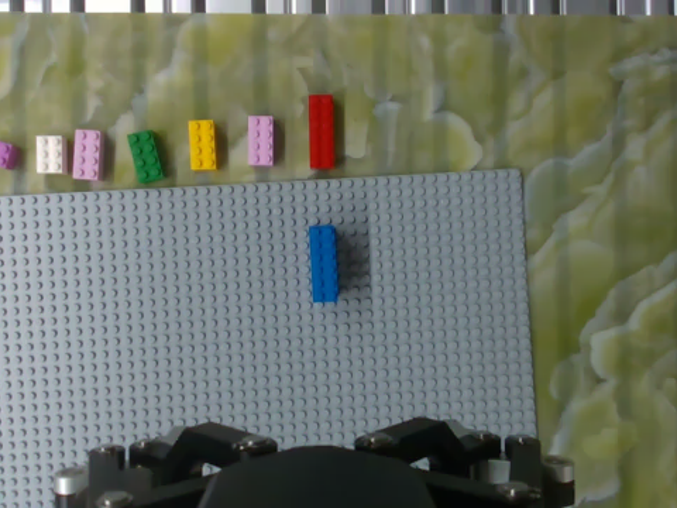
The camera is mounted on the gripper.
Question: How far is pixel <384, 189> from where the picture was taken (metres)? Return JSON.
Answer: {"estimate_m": 0.419}

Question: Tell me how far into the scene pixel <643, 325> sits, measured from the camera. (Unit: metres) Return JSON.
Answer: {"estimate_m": 0.428}

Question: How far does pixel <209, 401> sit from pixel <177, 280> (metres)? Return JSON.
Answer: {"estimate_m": 0.082}

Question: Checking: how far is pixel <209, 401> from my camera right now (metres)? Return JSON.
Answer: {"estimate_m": 0.416}

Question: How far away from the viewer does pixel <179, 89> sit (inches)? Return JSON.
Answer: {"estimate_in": 16.4}

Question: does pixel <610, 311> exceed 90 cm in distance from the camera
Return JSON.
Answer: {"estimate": false}

